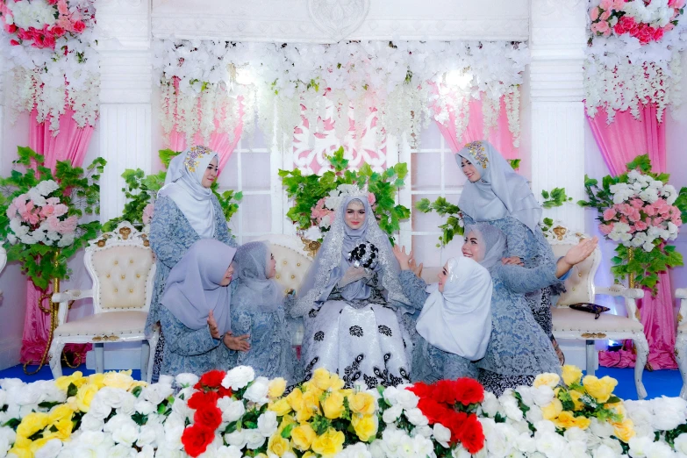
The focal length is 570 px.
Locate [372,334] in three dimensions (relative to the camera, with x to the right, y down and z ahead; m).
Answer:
(0.19, 0.70, 3.77)

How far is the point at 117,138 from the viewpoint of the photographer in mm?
5344

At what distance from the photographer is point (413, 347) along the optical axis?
153 inches

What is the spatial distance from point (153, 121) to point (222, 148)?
0.71m

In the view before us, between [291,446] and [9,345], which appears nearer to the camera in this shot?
[291,446]

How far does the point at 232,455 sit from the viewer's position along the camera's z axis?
1525 mm

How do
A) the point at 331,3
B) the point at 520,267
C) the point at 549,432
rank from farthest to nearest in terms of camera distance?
the point at 331,3 → the point at 520,267 → the point at 549,432

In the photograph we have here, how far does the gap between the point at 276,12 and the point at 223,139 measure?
1355 millimetres

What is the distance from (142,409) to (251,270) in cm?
214

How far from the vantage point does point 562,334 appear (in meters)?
4.54

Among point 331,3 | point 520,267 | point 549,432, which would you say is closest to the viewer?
point 549,432

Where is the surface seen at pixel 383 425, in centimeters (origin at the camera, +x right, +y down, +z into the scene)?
(12, 57, 166)

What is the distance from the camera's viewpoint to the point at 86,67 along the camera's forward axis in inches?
215

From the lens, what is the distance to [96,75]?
5516 millimetres

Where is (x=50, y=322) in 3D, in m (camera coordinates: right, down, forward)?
(-2.90, 0.92, 5.65)

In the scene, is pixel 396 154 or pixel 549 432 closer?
pixel 549 432

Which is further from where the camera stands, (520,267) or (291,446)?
(520,267)

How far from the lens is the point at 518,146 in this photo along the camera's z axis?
5.85m

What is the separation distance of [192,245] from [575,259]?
2365 mm

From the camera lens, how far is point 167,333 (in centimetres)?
352

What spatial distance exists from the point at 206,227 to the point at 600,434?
3.06m

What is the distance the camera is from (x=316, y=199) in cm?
512

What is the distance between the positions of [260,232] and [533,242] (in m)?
2.86
